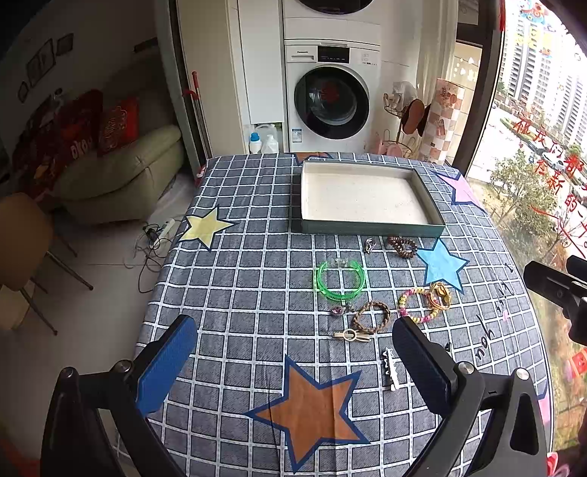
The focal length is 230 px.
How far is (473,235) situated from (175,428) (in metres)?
0.676

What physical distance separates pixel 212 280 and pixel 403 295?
31.7 cm

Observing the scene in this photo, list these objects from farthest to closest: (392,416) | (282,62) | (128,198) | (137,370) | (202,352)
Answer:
(282,62) > (128,198) > (202,352) > (392,416) > (137,370)

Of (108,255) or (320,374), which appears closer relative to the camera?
(320,374)

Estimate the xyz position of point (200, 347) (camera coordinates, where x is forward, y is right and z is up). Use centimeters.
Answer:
(29.7, -13.8, -15.9)

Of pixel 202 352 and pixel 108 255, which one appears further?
pixel 108 255

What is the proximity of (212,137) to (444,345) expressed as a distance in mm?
1386

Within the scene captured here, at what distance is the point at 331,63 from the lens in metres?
1.141

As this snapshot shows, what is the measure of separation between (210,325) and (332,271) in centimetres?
21.4

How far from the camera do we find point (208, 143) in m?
1.213

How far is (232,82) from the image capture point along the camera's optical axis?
3.313 ft

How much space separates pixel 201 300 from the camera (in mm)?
350

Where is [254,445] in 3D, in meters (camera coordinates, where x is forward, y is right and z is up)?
(0.206, -0.049, -0.259)

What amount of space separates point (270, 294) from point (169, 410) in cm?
24.4

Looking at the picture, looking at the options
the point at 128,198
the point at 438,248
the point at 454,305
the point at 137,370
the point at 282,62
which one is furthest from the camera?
the point at 282,62

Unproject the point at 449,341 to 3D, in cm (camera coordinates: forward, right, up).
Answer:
(28.1, 24.7, -15.9)

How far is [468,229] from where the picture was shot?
1.423 ft

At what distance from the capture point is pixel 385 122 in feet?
4.739

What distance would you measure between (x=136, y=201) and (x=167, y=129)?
0.464m

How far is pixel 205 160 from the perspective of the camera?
53.16 inches

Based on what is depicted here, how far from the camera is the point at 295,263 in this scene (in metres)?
0.394

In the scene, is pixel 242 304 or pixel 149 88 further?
pixel 149 88

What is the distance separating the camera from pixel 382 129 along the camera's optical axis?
1494 mm
